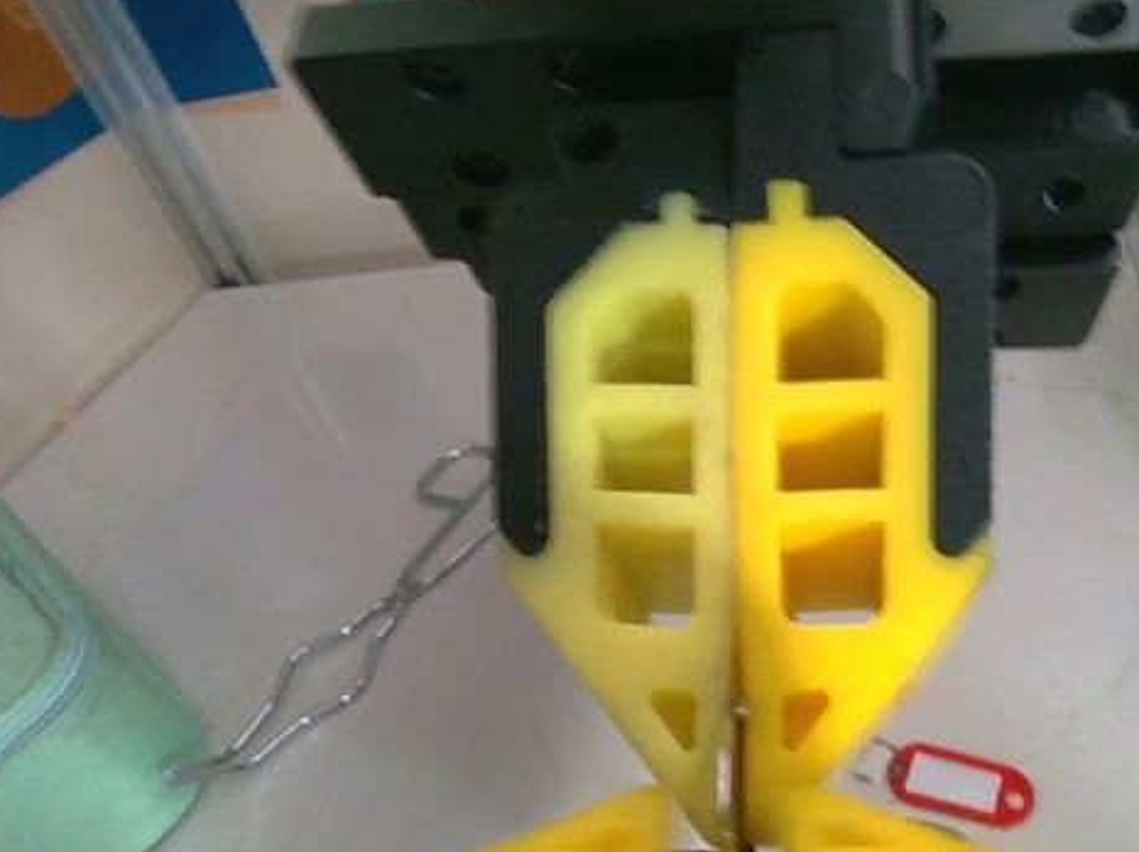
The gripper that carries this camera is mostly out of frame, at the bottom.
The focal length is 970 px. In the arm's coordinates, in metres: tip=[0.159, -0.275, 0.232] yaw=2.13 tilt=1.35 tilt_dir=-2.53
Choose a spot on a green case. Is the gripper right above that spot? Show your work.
Green case: at (55, 723)
Where the gripper would land: (727, 837)
Offset right in the picture: about -0.267 m
Offset up in the picture: about 0.153 m
Picture right, in the arm's axes = (cos(yaw), sin(yaw)) = (cos(2.13), sin(2.13)) = (-0.531, 0.848)
Picture up, in the arm's axes = (-sin(yaw), cos(yaw)) = (-0.848, -0.531)
Move = offset right * picture right + offset up * picture up = -0.267 * (-0.531, 0.848) + 0.153 * (-0.848, -0.531) = (0.012, -0.308) m
Target = tip + move = (0.159, -0.275) + (0.012, -0.308) = (0.171, -0.583) m
Length of the move = sqrt(0.012^2 + (-0.308)^2) = 0.308 m
Lined up (within 0.02 m)? 0.308 >= 0.02, so no
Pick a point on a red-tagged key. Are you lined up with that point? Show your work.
Red-tagged key: at (941, 779)
Where the gripper would land: (727, 837)
Offset right in the picture: about 0.029 m
Offset up in the picture: about 0.141 m
Picture right, in the arm's axes = (cos(yaw), sin(yaw)) = (cos(2.13), sin(2.13)) = (-0.531, 0.848)
Picture up, in the arm's axes = (-sin(yaw), cos(yaw)) = (-0.848, -0.531)
Move = offset right * picture right + offset up * picture up = 0.029 * (-0.531, 0.848) + 0.141 * (-0.848, -0.531) = (-0.135, -0.050) m
Target = tip + move = (0.159, -0.275) + (-0.135, -0.050) = (0.024, -0.325) m
Length of the move = sqrt((-0.135)^2 + (-0.050)^2) = 0.144 m
Lined up (within 0.02 m)? 0.144 >= 0.02, so no
